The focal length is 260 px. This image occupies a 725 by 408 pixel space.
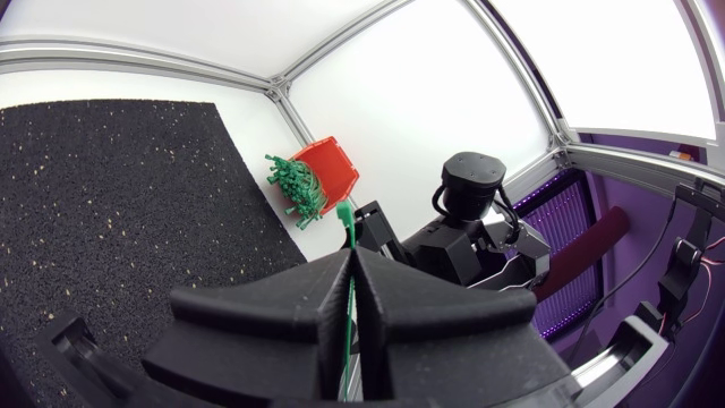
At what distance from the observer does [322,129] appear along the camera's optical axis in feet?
2.803

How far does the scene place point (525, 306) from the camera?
0.115 feet

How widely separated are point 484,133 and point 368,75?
0.420 meters

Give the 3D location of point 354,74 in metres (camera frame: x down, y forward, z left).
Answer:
(-0.364, 0.793, -0.007)

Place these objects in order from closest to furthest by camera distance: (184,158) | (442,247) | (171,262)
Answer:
(442,247) → (171,262) → (184,158)

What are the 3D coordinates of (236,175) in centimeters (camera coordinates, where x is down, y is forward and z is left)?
(-1.8, 45.2, 21.9)

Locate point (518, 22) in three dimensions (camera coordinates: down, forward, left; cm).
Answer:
(-47.6, 52.2, -48.8)

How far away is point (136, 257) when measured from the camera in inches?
8.09

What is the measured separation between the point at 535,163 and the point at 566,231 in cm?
250.3

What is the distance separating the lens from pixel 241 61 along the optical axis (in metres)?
0.612

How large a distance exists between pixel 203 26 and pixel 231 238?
434 mm

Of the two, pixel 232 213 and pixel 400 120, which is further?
pixel 400 120

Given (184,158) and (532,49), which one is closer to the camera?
(184,158)

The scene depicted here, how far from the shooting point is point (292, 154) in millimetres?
746

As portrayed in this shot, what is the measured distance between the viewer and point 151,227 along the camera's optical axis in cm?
24.4

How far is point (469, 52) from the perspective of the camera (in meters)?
0.695

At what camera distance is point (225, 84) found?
591 mm

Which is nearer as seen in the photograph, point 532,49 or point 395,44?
point 532,49

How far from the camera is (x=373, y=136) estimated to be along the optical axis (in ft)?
2.701

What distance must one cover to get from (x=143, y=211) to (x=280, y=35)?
0.580 m

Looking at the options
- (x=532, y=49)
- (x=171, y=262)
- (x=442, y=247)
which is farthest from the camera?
(x=532, y=49)

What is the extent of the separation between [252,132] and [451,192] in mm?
521

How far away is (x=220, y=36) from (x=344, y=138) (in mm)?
509
